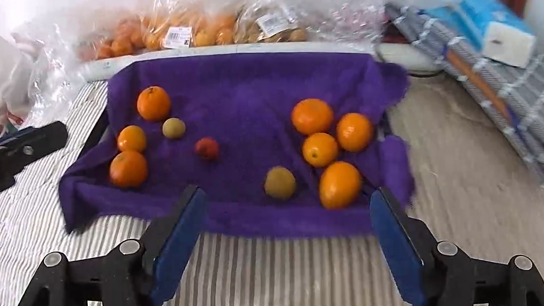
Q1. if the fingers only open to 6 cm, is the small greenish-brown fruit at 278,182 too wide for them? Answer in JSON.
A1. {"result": false}

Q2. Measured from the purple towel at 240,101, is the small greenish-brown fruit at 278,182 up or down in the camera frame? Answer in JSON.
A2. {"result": "down"}

